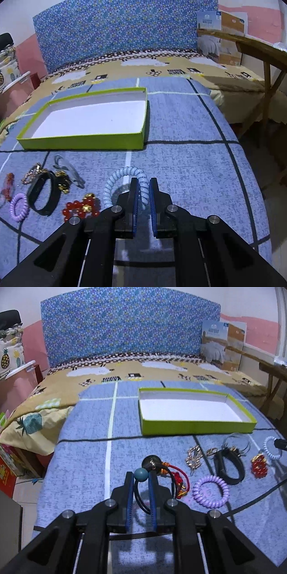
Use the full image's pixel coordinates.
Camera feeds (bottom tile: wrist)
Distance (the dark round charm at pixel x=150, y=462, the blue patterned headboard at pixel x=130, y=324) (cm) ... 143.5
sensor-to-green box at pixel x=196, y=427 distance (cm) ... 24.7
foreground pick, the teal bead at pixel x=141, y=474 vs the spot at pixel x=89, y=342 ... teal bead at pixel x=141, y=474
closest between the blue patterned headboard at pixel x=130, y=324 and the spot at pixel x=55, y=417 ... spot at pixel x=55, y=417
true distance the teal bead at pixel x=141, y=474 to the green box at pixel x=196, y=427 (cm) ... 16.8
depth at the spot at pixel x=119, y=455 (cm) ... 21.3
